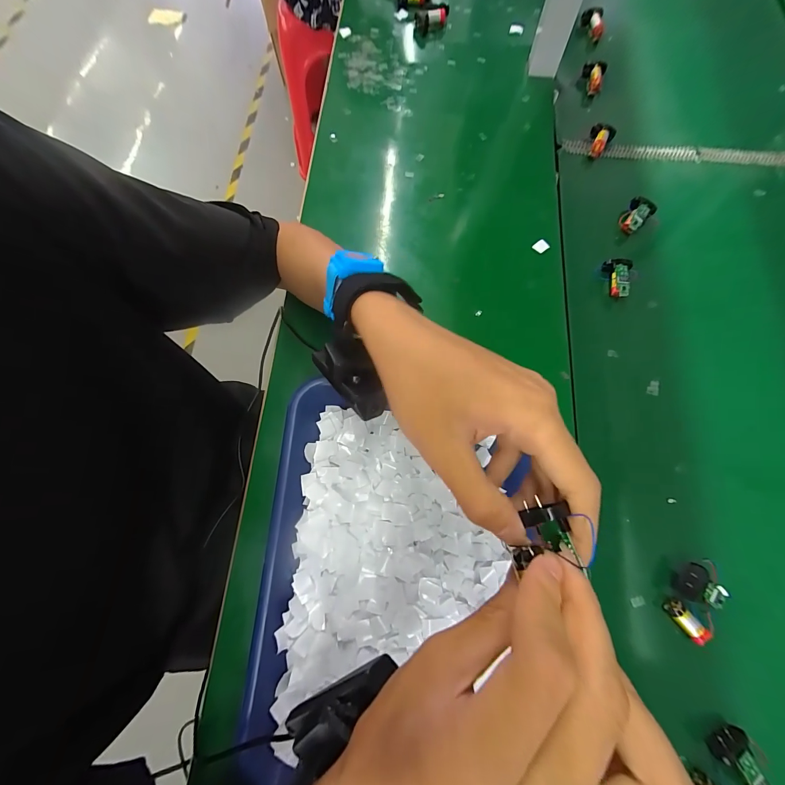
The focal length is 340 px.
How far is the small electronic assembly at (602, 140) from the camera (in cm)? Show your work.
Edges: (610, 125), (588, 157)
True size ≈ 5.5 cm
Size in the image = sqrt((610 - 588)^2 + (157 - 125)^2) = 39 px
Depth = focal length * true size / size in the image = 340 * 5.5 / 39 = 47.9 cm
